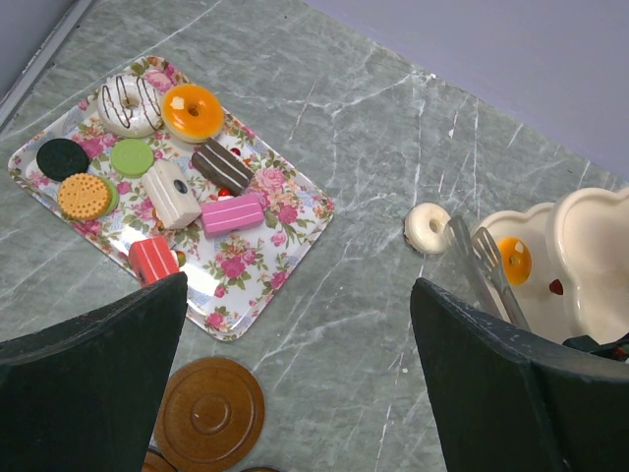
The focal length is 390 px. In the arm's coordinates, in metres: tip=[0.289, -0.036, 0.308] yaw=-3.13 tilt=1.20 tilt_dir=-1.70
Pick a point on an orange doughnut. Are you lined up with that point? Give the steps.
Orange doughnut: at (193, 115)
Where the gripper would land if lowered straight down: (218, 329)
Offset right in the picture ≈ -0.050 m
Offset up in the picture ≈ 0.238 m
Picture right, in the arm's axes = (cos(yaw), sin(yaw)) = (cos(-3.13), sin(-3.13)) = (-1.000, -0.012)
Picture up, in the arm's axes = (-sin(yaw), cos(yaw)) = (0.012, -1.000)
Move = offset right × picture right + offset up × picture up = -0.050 × (-1.000, -0.012) + 0.238 × (0.012, -1.000) = (0.053, -0.237) m
Goal = tip + move = (0.289, -0.036) + (0.053, -0.237) = (0.342, -0.273) m
Distance to move = √(0.053² + (-0.237)²) = 0.243 m
Lined up (within 0.02 m)? 0.243 ≥ 0.02, so no
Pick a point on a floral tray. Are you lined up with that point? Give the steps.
Floral tray: at (237, 270)
Where the gripper would land if lowered straight down: (218, 329)
Offset right in the picture ≈ 0.017 m
Offset up in the picture ≈ 0.065 m
Picture right, in the arm's axes = (cos(yaw), sin(yaw)) = (cos(-3.13), sin(-3.13)) = (-1.000, -0.012)
Picture up, in the arm's axes = (-sin(yaw), cos(yaw)) = (0.012, -1.000)
Move = offset right × picture right + offset up × picture up = 0.017 × (-1.000, -0.012) + 0.065 × (0.012, -1.000) = (-0.016, -0.065) m
Goal = tip + move = (0.289, -0.036) + (-0.016, -0.065) = (0.273, -0.101) m
Distance to move = √((-0.016)² + (-0.065)²) = 0.067 m
Lined up (within 0.02 m)? 0.067 ≥ 0.02, so no
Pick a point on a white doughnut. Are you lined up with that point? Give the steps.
White doughnut: at (130, 112)
Where the gripper would land if lowered straight down: (218, 329)
Offset right in the picture ≈ -0.114 m
Offset up in the picture ≈ 0.221 m
Picture right, in the arm's axes = (cos(yaw), sin(yaw)) = (cos(-3.13), sin(-3.13)) = (-1.000, -0.012)
Picture up, in the arm's axes = (-sin(yaw), cos(yaw)) = (0.012, -1.000)
Move = offset right × picture right + offset up × picture up = -0.114 × (-1.000, -0.012) + 0.221 × (0.012, -1.000) = (0.117, -0.220) m
Goal = tip + move = (0.289, -0.036) + (0.117, -0.220) = (0.406, -0.256) m
Distance to move = √(0.117² + (-0.220)²) = 0.249 m
Lined up (within 0.02 m)? 0.249 ≥ 0.02, so no
